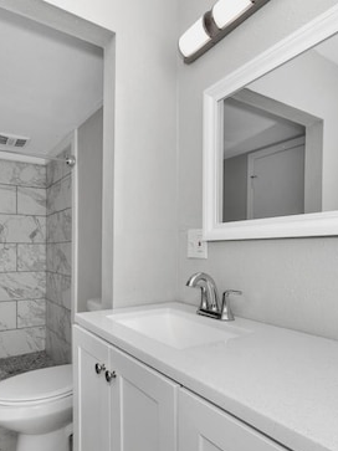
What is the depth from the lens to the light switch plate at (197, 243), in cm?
137.4
